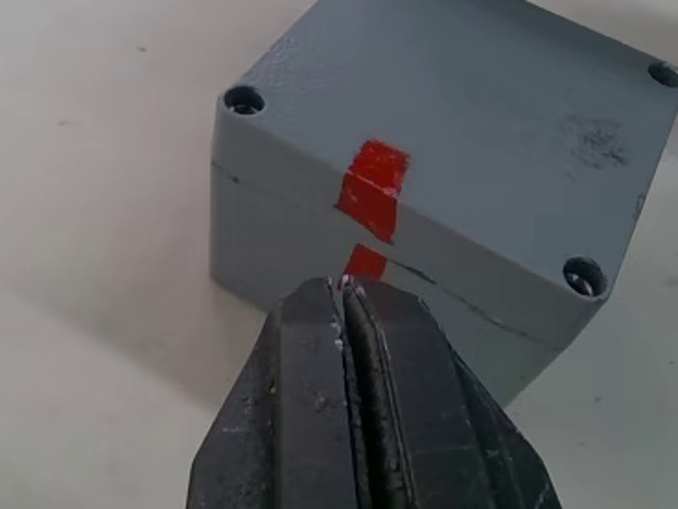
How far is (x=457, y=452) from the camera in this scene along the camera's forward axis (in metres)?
0.07

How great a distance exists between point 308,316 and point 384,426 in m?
0.02

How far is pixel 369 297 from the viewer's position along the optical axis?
84 mm

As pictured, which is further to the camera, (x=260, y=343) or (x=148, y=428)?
(x=148, y=428)

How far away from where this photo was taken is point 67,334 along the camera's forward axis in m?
0.15

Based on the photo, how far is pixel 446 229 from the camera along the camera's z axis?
12.5cm

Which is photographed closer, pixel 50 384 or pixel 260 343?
pixel 260 343

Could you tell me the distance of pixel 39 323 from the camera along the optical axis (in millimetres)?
155

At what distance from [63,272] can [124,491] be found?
5.4 centimetres

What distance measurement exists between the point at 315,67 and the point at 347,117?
14 millimetres

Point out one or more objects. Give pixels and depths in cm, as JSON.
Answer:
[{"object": "lid", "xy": [492, 113], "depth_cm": 14.2}]

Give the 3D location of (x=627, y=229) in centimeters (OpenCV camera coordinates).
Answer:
(4.9, -0.4, 13.0)

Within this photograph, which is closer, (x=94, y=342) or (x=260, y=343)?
(x=260, y=343)

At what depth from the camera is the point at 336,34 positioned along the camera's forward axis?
0.15m

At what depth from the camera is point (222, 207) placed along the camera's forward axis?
149 millimetres

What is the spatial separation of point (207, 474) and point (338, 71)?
95 millimetres

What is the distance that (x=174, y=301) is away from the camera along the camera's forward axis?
16.6 cm

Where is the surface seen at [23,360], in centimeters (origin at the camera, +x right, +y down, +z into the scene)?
(-6.8, 2.3, 15.0)
